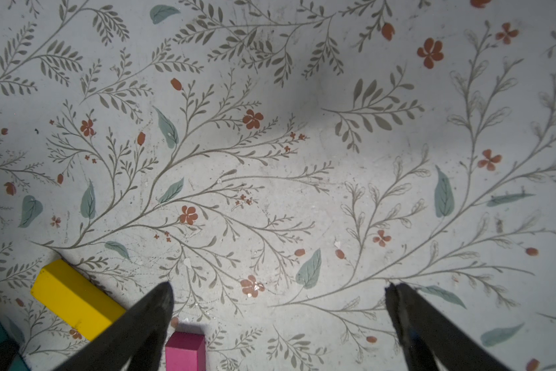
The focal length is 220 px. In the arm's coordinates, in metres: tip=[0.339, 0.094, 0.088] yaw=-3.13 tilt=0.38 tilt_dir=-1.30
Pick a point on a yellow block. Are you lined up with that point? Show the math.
Yellow block: pixel (61, 290)
Going straight down, the gripper lands at: (297, 228)
Error right in the picture: about -0.195 m
Error up in the picture: about -0.054 m
Picture right, in the arm's axes = (cos(yaw), sin(yaw)) = (cos(-3.13), sin(-3.13)) = (-1.000, -0.012)
Picture up, in the arm's axes = (-sin(yaw), cos(yaw)) = (0.012, -1.000)
Move = error right * picture right + error up * picture up = -0.195 * (-1.000, -0.012) + (-0.054) * (0.012, -1.000) = (0.194, 0.056) m
Goal = tip + move = (0.339, 0.094) + (0.194, 0.056) = (0.533, 0.150) m
Length of the move = sqrt(0.194^2 + 0.056^2) = 0.202 m
Lined up (within 0.02 m)? 0.202 >= 0.02, so no
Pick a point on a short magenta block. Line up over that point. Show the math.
Short magenta block: pixel (185, 348)
Going straight down, the gripper lands at: (297, 228)
Error right in the picture: about -0.089 m
Error up in the picture: about -0.095 m
Picture right, in the arm's axes = (cos(yaw), sin(yaw)) = (cos(-3.13), sin(-3.13)) = (-1.000, -0.012)
Picture up, in the arm's axes = (-sin(yaw), cos(yaw)) = (0.012, -1.000)
Move = error right * picture right + error up * picture up = -0.089 * (-1.000, -0.012) + (-0.095) * (0.012, -1.000) = (0.088, 0.096) m
Goal = tip + move = (0.339, 0.094) + (0.088, 0.096) = (0.427, 0.190) m
Length of the move = sqrt(0.088^2 + 0.096^2) = 0.130 m
Lined up already (within 0.02 m)? 0.130 >= 0.02, so no
